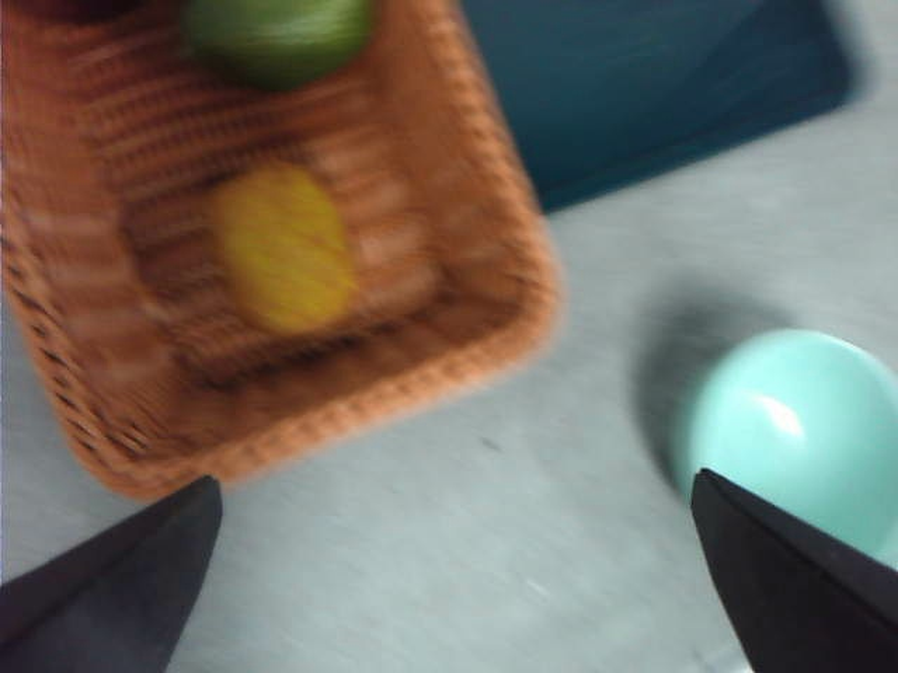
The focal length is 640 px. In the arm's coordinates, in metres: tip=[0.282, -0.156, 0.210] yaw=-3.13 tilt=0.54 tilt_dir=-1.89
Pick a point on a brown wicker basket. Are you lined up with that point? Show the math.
Brown wicker basket: at (170, 393)
Where the gripper would land: (386, 455)
Gap right in the image ~ -0.093 m
Gap up in the image ~ 0.028 m
Image right, in the arm's axes = (cos(yaw), sin(yaw)) = (cos(-3.13), sin(-3.13)) = (-1.000, -0.012)
Image up, in the arm's axes = (-sin(yaw), cos(yaw)) = (0.012, -1.000)
Move = gap right * image right + gap up * image up = -0.093 * (-1.000, -0.012) + 0.028 * (0.012, -1.000) = (0.093, -0.027) m
Goal = tip + move = (0.282, -0.156) + (0.093, -0.027) = (0.375, -0.183) m
Distance to move = sqrt(0.093**2 + (-0.027)**2) = 0.097 m
Lined up (within 0.02 m)? 0.097 >= 0.02, so no
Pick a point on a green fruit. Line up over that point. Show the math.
Green fruit: at (275, 45)
Where the gripper would land: (386, 455)
Gap right in the image ~ -0.052 m
Gap up in the image ~ 0.169 m
Image right, in the arm's axes = (cos(yaw), sin(yaw)) = (cos(-3.13), sin(-3.13)) = (-1.000, -0.012)
Image up, in the arm's axes = (-sin(yaw), cos(yaw)) = (0.012, -1.000)
Move = gap right * image right + gap up * image up = -0.052 * (-1.000, -0.012) + 0.169 * (0.012, -1.000) = (0.054, -0.168) m
Goal = tip + move = (0.282, -0.156) + (0.054, -0.168) = (0.336, -0.324) m
Distance to move = sqrt(0.054**2 + (-0.168)**2) = 0.176 m
Lined up before moving (within 0.02 m)? 0.176 >= 0.02, so no
